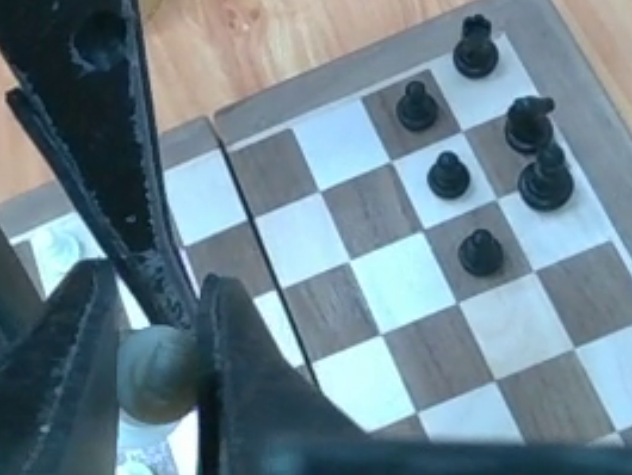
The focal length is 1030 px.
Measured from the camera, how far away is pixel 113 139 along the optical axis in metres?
0.135

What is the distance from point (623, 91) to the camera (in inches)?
16.84

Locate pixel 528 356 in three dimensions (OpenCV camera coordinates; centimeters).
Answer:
(7.4, 4.1, 37.5)

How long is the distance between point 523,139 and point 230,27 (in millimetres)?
148

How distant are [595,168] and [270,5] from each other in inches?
6.40

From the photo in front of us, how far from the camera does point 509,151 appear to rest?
399 mm

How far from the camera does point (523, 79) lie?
0.407 m

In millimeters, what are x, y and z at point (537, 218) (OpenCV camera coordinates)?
(81, -8, 390)

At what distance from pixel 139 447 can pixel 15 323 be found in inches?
9.43

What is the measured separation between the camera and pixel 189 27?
466 millimetres

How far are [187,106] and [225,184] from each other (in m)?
0.061

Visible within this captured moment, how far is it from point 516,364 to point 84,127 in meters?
0.268

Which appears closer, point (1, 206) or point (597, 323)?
point (597, 323)

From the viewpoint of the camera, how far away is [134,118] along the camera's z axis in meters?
0.134

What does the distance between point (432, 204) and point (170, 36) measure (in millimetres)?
153

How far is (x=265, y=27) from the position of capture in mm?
460

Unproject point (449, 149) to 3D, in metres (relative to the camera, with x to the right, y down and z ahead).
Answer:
(0.051, -0.035, 0.403)

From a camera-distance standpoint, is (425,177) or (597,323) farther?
(425,177)

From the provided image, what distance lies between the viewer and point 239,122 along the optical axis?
0.418 m

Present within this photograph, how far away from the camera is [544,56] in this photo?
41.0cm
